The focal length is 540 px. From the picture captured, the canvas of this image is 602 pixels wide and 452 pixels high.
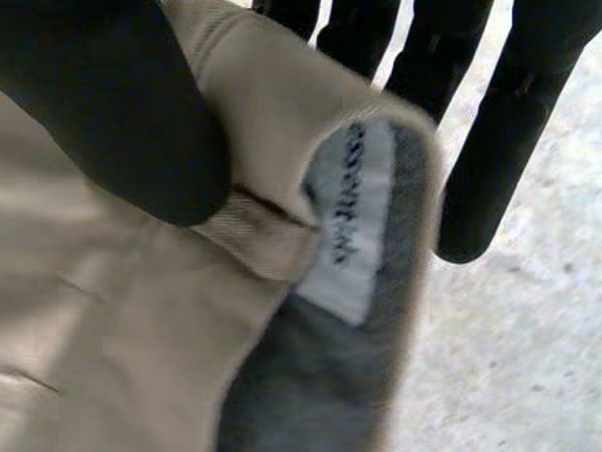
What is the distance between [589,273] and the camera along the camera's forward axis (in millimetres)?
667

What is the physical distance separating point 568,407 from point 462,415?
0.124 meters

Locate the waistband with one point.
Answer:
(260, 194)

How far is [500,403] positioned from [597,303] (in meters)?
0.171

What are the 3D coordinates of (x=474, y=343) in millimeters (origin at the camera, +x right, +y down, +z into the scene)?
(217, 147, 670)

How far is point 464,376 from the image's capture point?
0.663 m

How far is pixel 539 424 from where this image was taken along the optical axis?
0.637 meters

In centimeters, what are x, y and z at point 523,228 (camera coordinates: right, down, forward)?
(28.6, 0.4, 69.3)

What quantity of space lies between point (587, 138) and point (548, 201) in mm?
103

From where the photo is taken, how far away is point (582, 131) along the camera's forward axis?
0.716 meters

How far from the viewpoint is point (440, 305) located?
687 millimetres

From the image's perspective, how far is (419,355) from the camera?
679mm

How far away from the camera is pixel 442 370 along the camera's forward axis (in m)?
0.669

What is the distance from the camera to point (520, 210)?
69.9cm

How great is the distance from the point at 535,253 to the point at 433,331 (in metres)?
0.163
